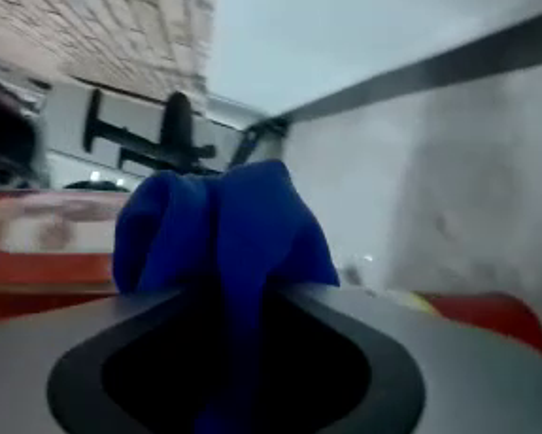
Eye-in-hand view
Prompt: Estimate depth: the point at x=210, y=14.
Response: Looks like 38.6 centimeters.

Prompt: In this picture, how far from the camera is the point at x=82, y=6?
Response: About 40.9 centimeters.

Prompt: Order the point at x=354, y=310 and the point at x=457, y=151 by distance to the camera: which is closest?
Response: The point at x=354, y=310 is nearer the lens.

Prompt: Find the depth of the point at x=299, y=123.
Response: Approximately 92.6 centimeters.

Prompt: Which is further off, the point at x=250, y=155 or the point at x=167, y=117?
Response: The point at x=250, y=155 is further.

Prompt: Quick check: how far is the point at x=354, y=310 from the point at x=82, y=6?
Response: Around 69.4 centimeters, point to point.

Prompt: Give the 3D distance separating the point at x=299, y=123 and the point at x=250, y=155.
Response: Somewhere around 29.0 centimeters.

